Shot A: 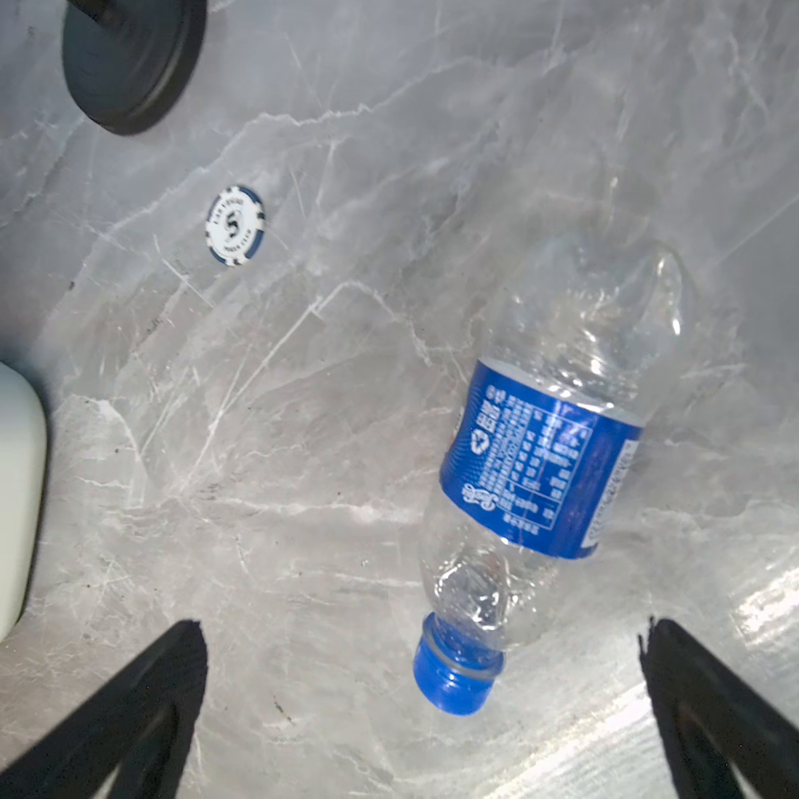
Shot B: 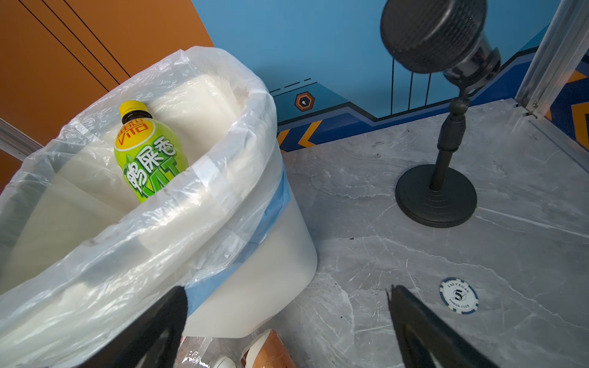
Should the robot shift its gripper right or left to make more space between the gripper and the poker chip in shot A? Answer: right
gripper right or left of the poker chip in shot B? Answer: left
